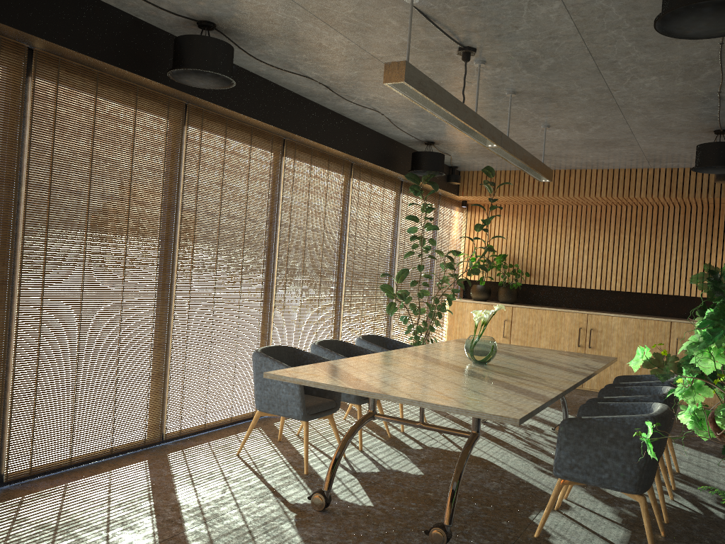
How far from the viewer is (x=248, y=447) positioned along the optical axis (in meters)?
5.74

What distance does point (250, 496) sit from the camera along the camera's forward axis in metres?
4.56

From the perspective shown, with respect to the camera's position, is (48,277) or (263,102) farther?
(263,102)

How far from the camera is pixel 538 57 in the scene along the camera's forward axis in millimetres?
5023

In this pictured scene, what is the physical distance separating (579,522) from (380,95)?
14.2 feet

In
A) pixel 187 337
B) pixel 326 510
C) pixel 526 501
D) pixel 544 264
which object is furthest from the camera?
pixel 544 264

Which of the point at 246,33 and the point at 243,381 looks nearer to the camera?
the point at 246,33

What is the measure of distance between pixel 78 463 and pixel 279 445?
1.74 m

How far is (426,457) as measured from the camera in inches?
229

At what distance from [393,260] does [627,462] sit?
582 cm

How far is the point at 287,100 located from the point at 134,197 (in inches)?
81.5

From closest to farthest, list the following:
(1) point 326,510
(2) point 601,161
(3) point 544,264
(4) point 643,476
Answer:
(4) point 643,476 → (1) point 326,510 → (2) point 601,161 → (3) point 544,264

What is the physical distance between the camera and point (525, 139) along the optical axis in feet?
26.2

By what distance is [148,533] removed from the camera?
3836 millimetres

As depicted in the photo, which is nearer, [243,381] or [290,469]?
[290,469]

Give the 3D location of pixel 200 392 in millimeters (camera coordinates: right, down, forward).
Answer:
(-1552, 1153, 5997)

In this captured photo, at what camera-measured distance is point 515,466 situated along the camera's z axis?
5.75m

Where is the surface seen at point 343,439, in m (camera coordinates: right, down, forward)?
(-0.14, 1.21, 4.52)

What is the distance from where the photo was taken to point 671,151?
8.11 metres

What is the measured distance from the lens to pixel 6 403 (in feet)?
14.4

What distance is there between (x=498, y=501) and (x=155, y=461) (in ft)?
9.11

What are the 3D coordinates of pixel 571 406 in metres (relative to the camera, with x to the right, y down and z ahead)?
(2.89, 1.87, 8.70)

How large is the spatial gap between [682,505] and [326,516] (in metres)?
2.90
